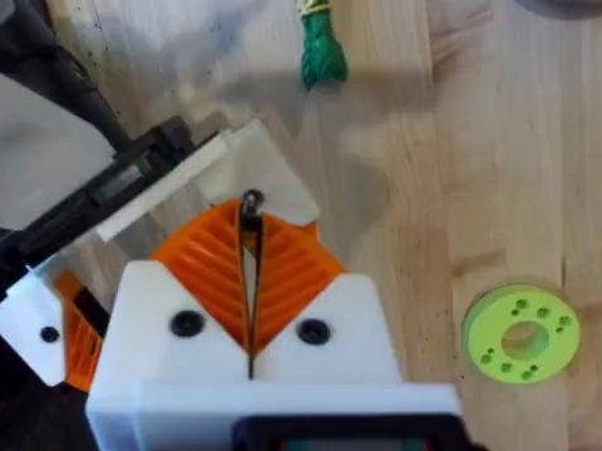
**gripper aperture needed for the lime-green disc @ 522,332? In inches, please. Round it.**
4 inches.

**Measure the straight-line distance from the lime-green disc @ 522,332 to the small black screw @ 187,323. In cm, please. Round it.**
38 centimetres.

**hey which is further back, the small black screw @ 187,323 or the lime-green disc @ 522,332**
The lime-green disc.

